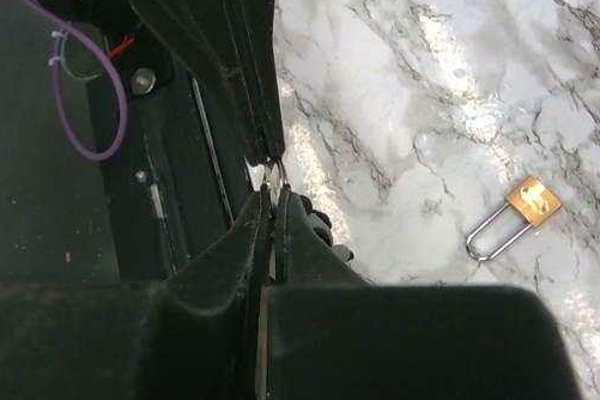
**What's the lateral misalignment of the padlock near x=515, y=213 relative to the jaws, in inches? Use signs: + is right.**
6.7

